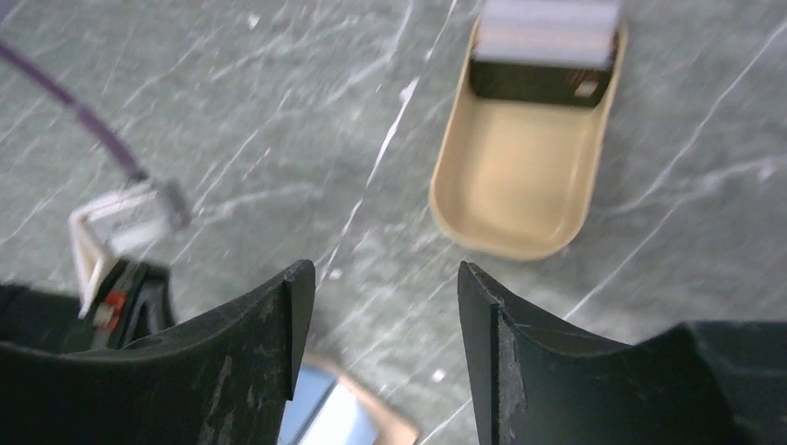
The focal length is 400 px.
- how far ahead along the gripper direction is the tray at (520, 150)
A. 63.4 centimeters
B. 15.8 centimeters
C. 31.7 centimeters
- B.
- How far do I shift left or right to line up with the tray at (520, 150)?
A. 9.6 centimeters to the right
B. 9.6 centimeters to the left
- A.
